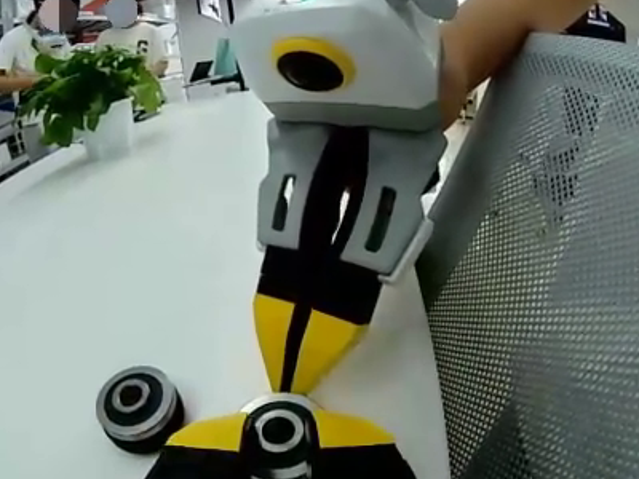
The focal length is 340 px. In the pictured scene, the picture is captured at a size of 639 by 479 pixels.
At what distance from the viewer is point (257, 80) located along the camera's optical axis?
117 millimetres

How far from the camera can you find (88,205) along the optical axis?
1.342ft

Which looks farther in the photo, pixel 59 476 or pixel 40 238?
pixel 40 238

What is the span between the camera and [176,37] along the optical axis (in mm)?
3992

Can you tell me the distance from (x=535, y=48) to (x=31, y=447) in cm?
39.3

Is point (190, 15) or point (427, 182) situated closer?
point (427, 182)

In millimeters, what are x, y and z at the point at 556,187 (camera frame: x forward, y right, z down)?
(152, 132, -30)

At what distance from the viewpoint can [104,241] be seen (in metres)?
0.303

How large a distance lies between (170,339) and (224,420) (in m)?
0.106

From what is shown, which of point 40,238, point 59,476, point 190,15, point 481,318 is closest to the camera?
point 59,476

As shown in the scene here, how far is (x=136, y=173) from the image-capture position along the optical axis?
508mm

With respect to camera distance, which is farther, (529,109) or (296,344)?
(529,109)

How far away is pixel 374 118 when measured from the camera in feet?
0.428

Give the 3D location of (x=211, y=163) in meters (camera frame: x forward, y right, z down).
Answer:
(0.497, -0.165, -0.119)

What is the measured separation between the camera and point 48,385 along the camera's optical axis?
14.5 centimetres

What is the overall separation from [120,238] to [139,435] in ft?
0.810

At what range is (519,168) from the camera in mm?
182

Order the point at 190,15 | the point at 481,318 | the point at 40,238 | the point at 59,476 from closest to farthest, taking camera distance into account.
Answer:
the point at 59,476
the point at 481,318
the point at 40,238
the point at 190,15

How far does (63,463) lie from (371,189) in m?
0.201

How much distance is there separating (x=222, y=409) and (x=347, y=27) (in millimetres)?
165

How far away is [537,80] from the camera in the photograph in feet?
0.558

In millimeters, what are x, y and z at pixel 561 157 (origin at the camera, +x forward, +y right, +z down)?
(152, 138, -48)

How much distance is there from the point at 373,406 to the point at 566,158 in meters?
0.167
